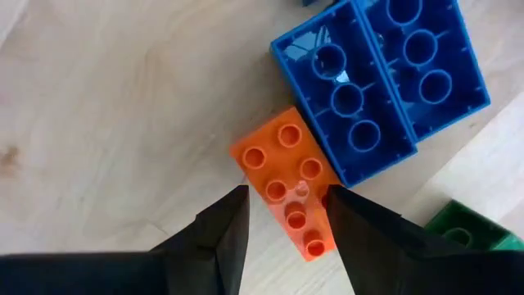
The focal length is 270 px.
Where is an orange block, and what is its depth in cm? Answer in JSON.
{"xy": [279, 155], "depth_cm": 9.1}
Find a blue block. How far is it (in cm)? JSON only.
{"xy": [350, 107], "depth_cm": 8.9}
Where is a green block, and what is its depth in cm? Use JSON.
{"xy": [457, 224], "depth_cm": 11.8}
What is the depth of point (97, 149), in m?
0.11
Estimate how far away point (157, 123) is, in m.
0.10
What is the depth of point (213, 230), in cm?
6.5
